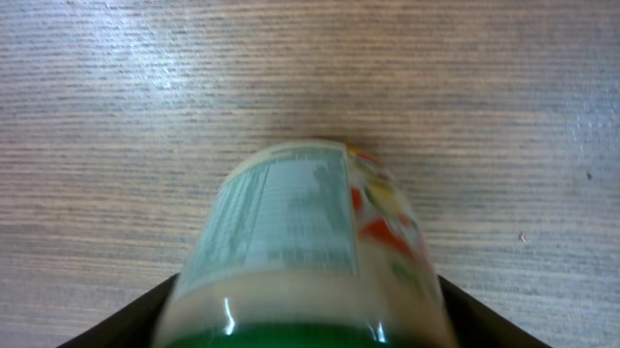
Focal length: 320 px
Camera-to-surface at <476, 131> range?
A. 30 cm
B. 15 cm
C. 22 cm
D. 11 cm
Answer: D. 11 cm
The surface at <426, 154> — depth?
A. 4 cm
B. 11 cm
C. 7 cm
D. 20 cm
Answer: B. 11 cm
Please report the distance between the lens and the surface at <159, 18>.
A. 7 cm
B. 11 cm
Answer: B. 11 cm
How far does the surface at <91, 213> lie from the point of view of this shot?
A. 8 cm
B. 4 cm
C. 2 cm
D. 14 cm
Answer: D. 14 cm
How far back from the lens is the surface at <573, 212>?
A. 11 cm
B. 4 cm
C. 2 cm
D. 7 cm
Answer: A. 11 cm
